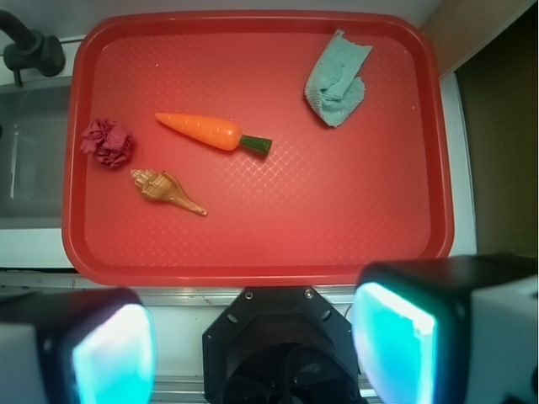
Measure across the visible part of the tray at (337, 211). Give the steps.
Actual size: about 40.3 cm
Edge pixels: (66, 148), (446, 148)
Size in pixels = 446 - 66 = 380 px
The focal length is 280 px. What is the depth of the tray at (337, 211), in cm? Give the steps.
Distance = focal length * actual size / size in pixels = 280 * 40.3 / 380 = 29.7 cm
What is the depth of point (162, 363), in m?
0.279
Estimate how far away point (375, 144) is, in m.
0.298
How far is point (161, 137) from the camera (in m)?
0.294
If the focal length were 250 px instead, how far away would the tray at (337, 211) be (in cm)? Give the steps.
Distance = focal length * actual size / size in pixels = 250 * 40.3 / 380 = 26.5 cm
